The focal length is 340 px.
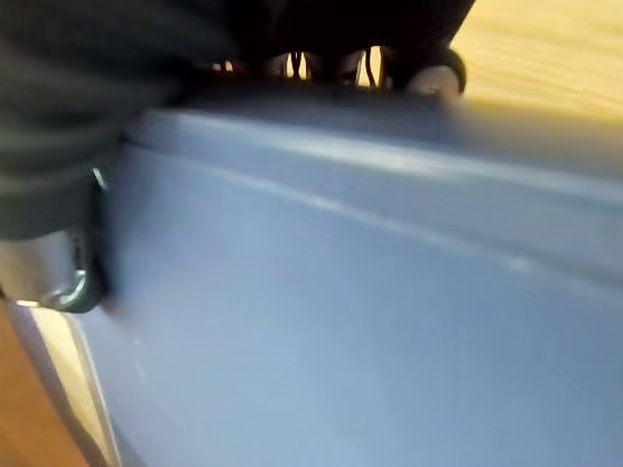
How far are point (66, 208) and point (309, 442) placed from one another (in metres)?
0.073

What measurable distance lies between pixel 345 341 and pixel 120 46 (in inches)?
2.40

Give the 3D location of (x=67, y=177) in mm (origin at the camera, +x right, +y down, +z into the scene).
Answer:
(-48, -11, 65)

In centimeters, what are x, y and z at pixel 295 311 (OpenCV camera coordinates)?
(-0.3, 1.4, 6.2)

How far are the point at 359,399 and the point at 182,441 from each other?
7.7cm

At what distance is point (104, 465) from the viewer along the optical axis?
0.503ft

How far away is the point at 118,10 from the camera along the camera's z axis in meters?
0.049

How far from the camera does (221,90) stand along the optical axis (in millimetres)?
64

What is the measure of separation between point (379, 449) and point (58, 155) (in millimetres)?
80

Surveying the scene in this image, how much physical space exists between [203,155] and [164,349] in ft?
0.192

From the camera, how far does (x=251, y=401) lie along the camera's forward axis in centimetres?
7.8

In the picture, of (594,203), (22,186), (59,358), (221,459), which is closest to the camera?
(594,203)

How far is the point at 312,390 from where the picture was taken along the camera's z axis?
0.216 feet

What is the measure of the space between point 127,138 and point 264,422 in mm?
71

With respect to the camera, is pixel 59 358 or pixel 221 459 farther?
pixel 59 358

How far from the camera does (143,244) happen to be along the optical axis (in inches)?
3.08

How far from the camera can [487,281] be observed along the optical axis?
0.046m

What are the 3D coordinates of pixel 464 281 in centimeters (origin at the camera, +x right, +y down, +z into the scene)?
(2.0, 0.7, 4.7)

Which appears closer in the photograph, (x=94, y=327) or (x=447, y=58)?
(x=447, y=58)

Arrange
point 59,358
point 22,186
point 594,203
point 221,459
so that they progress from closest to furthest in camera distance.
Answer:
point 594,203, point 22,186, point 221,459, point 59,358

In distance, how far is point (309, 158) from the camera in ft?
0.168

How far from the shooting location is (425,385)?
53 millimetres
